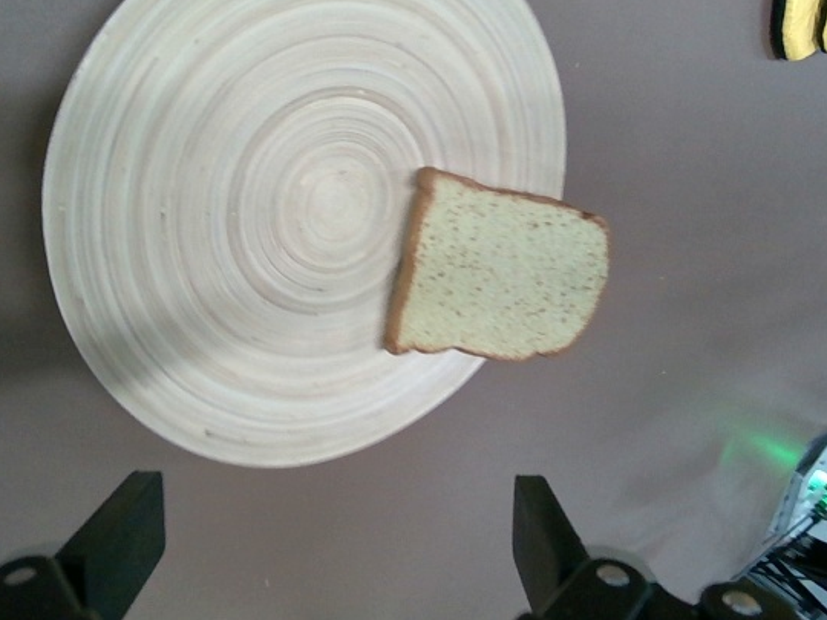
I need the bread seen at x=504, y=270 at the plate seen at x=323, y=49. Do I move it left or right in the picture? Answer: Left
What vertical direction in the picture is the darker crust seen at x=429, y=175 from the bread seen at x=504, y=270, up or down? Answer: Up
In this photo, would you say the darker crust seen at x=429, y=175 is down or up from the plate seen at x=323, y=49? Answer: Down
which way do i move the gripper sideways to line up with the darker crust seen at x=429, y=175? Answer: Right
